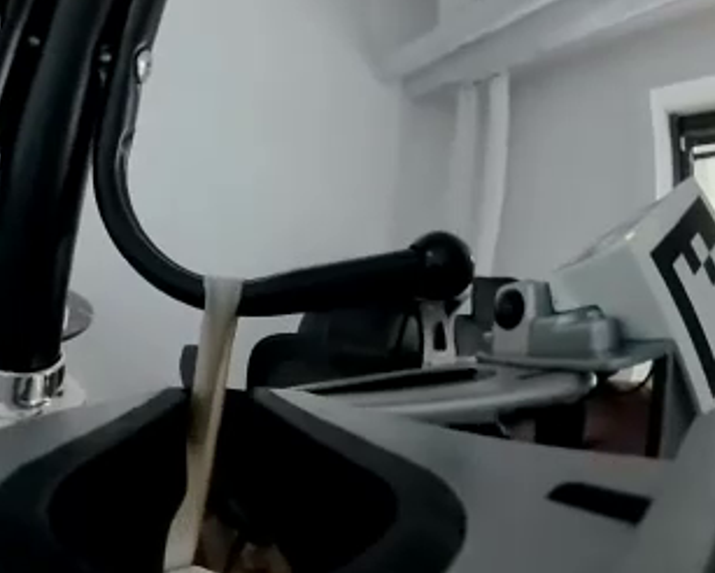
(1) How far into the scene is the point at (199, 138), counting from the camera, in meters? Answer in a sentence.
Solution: The range from the camera to the point at (199, 138) is 1.319 meters.
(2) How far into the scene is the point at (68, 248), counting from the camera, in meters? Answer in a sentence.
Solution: The range from the camera to the point at (68, 248) is 0.085 meters.
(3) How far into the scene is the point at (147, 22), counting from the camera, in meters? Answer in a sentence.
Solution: The range from the camera to the point at (147, 22) is 0.079 meters.
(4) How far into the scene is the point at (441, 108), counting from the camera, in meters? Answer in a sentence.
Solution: The range from the camera to the point at (441, 108) is 2.033 meters.
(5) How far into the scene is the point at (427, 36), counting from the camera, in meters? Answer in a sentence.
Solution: The range from the camera to the point at (427, 36) is 1.483 meters.
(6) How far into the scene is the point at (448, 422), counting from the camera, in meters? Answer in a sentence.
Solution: The range from the camera to the point at (448, 422) is 0.110 meters.
